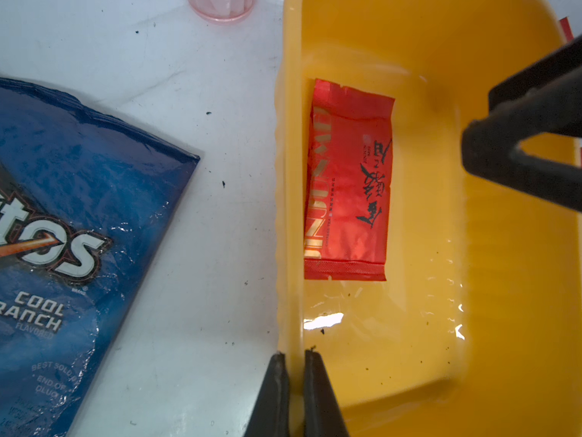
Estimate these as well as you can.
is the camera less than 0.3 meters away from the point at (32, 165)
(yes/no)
yes
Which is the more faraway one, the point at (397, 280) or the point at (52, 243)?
point at (397, 280)
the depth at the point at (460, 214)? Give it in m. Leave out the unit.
0.197
